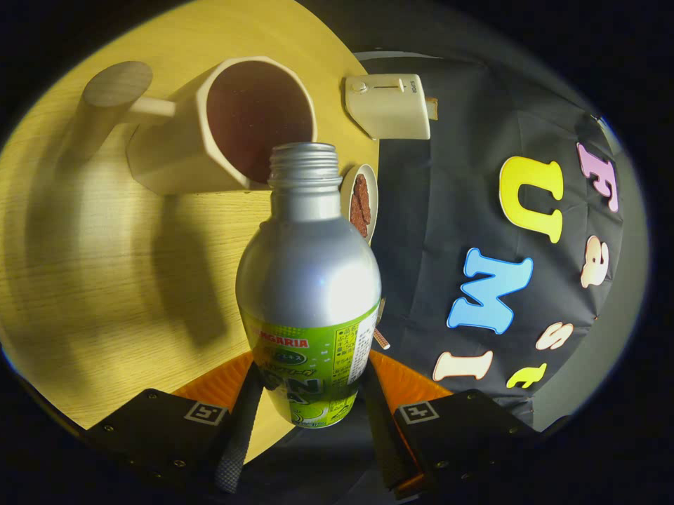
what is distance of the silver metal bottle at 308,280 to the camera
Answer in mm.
Roughly 75 mm.

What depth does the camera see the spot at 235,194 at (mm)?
About 236 mm from the camera.

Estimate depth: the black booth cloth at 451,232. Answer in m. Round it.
Close to 0.70 m.

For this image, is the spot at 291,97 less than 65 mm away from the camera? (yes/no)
No

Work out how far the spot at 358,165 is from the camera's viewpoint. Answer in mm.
Around 460 mm.

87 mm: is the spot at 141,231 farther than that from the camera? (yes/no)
Yes

